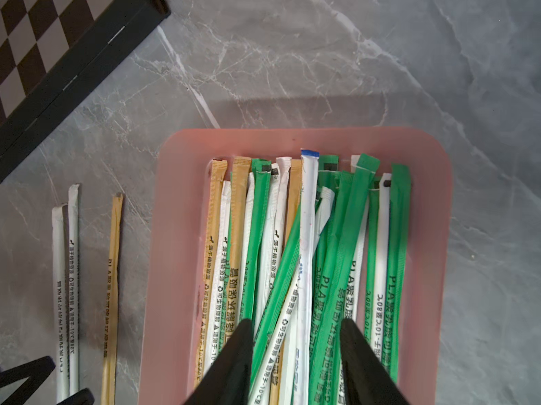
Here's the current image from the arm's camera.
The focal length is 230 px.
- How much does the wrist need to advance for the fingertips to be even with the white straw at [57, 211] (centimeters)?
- Measured along the approach axis, the fingertips are short of the white straw at [57, 211] by 16.0 centimeters.
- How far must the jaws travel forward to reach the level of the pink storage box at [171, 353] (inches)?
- Looking down the gripper's axis, the fingertips are behind the pink storage box at [171, 353] by 2.1 inches.
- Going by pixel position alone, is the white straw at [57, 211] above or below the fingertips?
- The white straw at [57, 211] appears above the fingertips in the frame.
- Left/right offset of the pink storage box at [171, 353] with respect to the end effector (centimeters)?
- Taken left-right from the claw, the pink storage box at [171, 353] is located 10.4 centimeters to the left.
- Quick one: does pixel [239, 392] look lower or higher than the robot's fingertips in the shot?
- In the shot, pixel [239, 392] appears lower than the robot's fingertips.
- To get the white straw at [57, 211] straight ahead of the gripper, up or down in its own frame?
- To aim directly at the white straw at [57, 211], the end effector must shift, in its own frame, down.
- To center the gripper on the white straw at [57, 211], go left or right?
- To center on the white straw at [57, 211], the arm must translate left.
